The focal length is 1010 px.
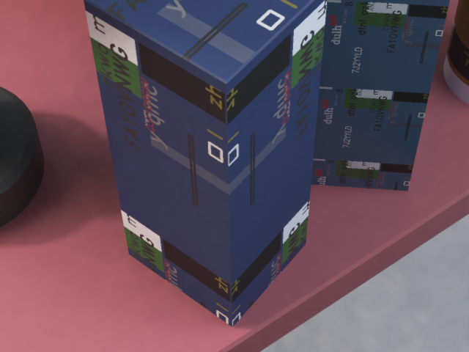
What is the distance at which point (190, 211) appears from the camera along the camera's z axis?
482mm

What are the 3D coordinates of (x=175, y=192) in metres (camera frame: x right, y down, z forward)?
(-0.028, 0.008, 0.478)

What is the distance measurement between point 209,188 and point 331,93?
0.113 metres

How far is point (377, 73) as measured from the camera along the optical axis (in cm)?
51.7

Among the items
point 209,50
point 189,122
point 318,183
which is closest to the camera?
point 209,50

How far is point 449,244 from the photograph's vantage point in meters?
1.664

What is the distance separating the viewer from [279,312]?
21.65 inches

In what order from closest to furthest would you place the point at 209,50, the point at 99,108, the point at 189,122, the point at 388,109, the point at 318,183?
1. the point at 209,50
2. the point at 189,122
3. the point at 388,109
4. the point at 318,183
5. the point at 99,108

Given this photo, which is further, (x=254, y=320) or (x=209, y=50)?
(x=254, y=320)

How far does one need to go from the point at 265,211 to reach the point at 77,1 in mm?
273

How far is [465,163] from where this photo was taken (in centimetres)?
60.8

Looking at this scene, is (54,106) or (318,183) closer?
(318,183)

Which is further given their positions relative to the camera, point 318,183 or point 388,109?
point 318,183

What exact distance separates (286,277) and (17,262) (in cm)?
15.2

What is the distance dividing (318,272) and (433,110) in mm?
141

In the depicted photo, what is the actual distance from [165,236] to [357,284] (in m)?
0.131

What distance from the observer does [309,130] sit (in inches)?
19.07

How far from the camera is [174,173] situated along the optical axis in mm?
466

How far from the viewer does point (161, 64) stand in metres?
0.407

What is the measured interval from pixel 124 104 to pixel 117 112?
0.036 ft

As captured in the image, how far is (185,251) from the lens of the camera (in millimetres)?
517

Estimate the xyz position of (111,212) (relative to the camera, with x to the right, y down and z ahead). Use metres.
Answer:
(-0.072, 0.021, 0.590)

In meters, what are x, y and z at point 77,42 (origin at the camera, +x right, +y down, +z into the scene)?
(-0.104, -0.089, 0.671)
